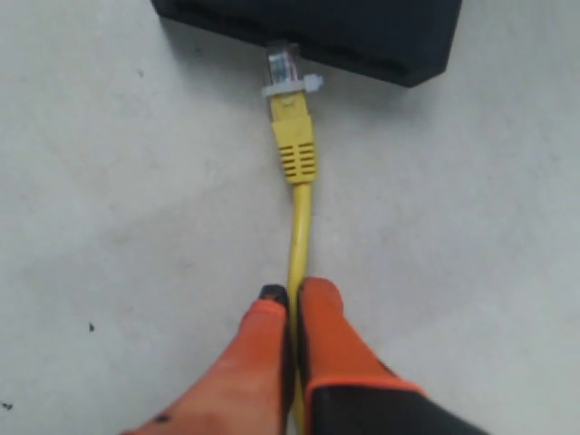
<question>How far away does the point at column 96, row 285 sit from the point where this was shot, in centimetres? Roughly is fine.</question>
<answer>14cm</answer>
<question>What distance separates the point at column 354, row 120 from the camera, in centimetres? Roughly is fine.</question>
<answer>15cm</answer>
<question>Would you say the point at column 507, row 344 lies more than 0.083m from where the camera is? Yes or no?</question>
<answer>yes</answer>
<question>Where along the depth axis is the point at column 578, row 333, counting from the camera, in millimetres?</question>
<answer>161mm</answer>
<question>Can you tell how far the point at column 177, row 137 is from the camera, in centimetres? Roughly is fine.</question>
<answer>14cm</answer>
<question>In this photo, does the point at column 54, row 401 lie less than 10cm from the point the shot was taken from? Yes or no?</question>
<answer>no</answer>
